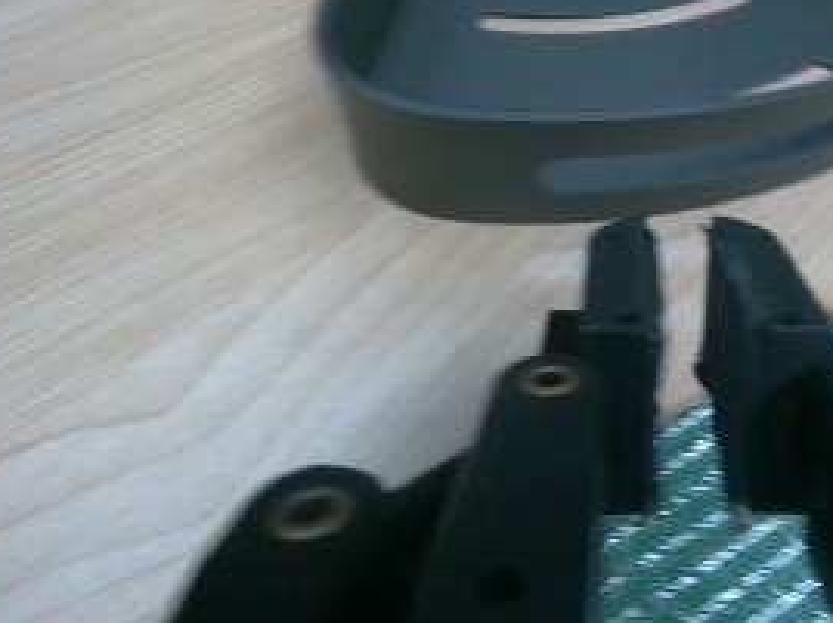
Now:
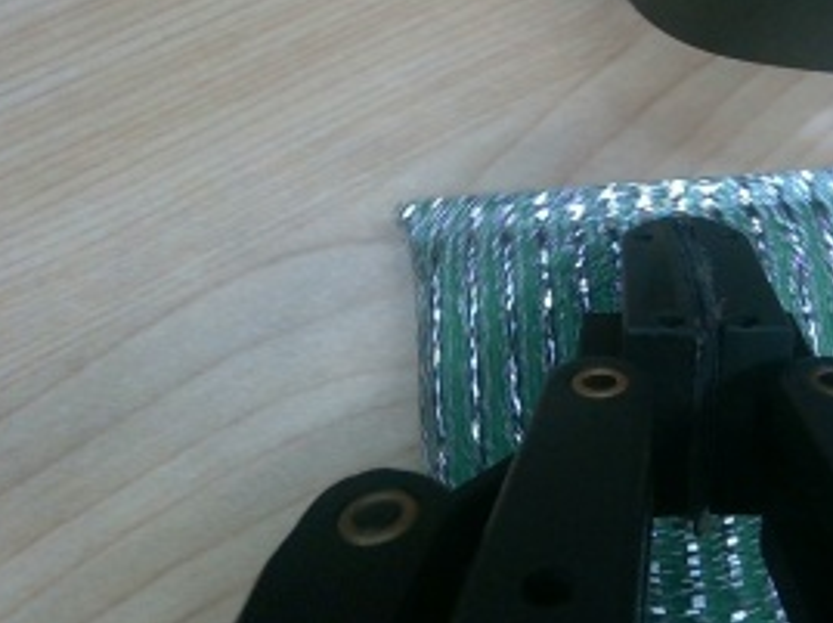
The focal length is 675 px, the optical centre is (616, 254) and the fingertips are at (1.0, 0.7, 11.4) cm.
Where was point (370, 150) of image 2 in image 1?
[115, 337]
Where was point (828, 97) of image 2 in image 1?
[542, 244]
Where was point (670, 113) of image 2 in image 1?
[400, 274]
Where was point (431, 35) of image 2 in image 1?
[183, 227]
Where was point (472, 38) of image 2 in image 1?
[221, 227]
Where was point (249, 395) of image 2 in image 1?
out of view
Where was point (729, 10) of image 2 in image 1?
[438, 186]
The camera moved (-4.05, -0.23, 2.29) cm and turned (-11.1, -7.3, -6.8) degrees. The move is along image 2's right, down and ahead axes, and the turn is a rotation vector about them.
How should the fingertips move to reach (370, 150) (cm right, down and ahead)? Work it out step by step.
Match in image 1: (115, 337)
Lens distortion: small
With the camera's turn undone = (115, 337) rotated by (11.1, 7.3, 6.8) degrees = (238, 154)
Parallax in x = 238 - 370 = -132 px
Pixels from centre = 238 - 616 = -378 px
Depth = (focal length * move right - pixels from centre * move ahead) / parallax = (675 * (-4.05) - (-378) * 2.29) / (-132) = (-2733.75 - (-865.62)) / (-132) = -1868.13 / (-132) = 14.2 cm
Right of the camera = (x - centre x) * depth / focal length = (370 - 616) * 14.2 / 675 = -5.2 cm
Down from the camera = (y - centre y) * depth / focal length = (150 - 254) * 14.2 / 675 = -2.2 cm
From the fingertips = (right, down, depth) - fingertips = (-5.2, -2.2, 14.2) - (1.0, 0.7, 11.4) = (-6.2, -2.9, 2.8) cm
Between the fingers? no
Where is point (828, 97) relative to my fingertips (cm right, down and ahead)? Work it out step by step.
Match in image 1: (542, 244)
Lens distortion: small
With the camera's turn undone = (542, 244) rotated by (11.1, 7.3, 6.8) degrees = (637, 108)
Parallax in x = 637 - 828 = -191 px
Pixels from centre = 637 - 616 = 21 px
Depth = (focal length * move right - pixels from centre * move ahead) / parallax = (675 * (-4.05) - 21 * 2.29) / (-191) = (-2733.75 - 48.09) / (-191) = -2781.84 / (-191) = 14.6 cm
Right of the camera = (x - centre x) * depth / focal length = (828 - 616) * 14.6 / 675 = 4.6 cm
Down from the camera = (y - centre y) * depth / focal length = (97 - 254) * 14.6 / 675 = -3.4 cm
From the fingertips = (right, down, depth) - fingertips = (4.6, -3.4, 14.6) - (1.0, 0.7, 11.4) = (3.6, -4.1, 3.2) cm
Between the fingers? no
